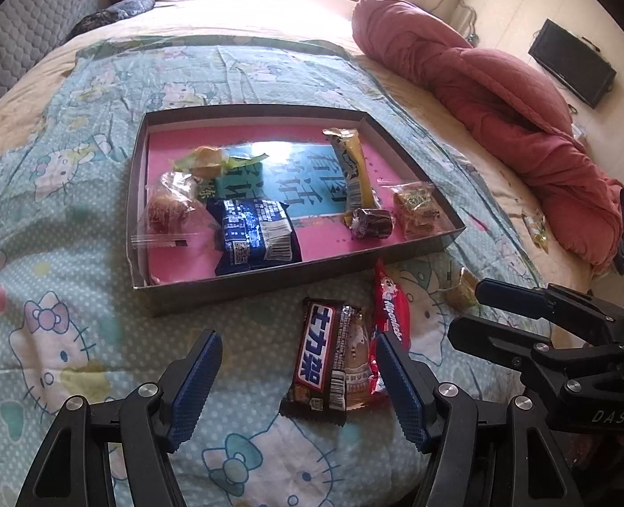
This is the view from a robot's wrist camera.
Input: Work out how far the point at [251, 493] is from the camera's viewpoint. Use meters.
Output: about 0.109 m
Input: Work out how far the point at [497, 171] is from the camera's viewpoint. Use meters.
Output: about 0.520 m
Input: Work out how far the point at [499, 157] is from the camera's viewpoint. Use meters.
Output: about 0.581 m
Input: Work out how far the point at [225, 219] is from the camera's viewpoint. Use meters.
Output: about 0.185 m
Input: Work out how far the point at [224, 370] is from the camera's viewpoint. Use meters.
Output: about 0.154 m
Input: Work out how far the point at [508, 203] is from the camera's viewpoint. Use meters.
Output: about 0.438 m
